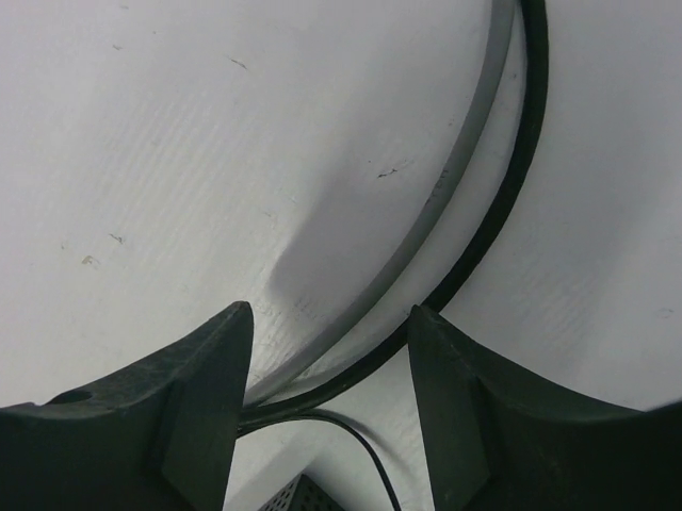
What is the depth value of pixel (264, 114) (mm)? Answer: 153 millimetres
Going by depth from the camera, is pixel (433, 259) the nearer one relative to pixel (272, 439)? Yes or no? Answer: Yes
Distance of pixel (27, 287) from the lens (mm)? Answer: 185 millimetres
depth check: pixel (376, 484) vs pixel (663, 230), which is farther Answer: Pixel (376, 484)
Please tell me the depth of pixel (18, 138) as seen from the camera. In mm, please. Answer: 172 millimetres
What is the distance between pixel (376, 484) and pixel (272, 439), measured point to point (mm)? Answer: 43 millimetres
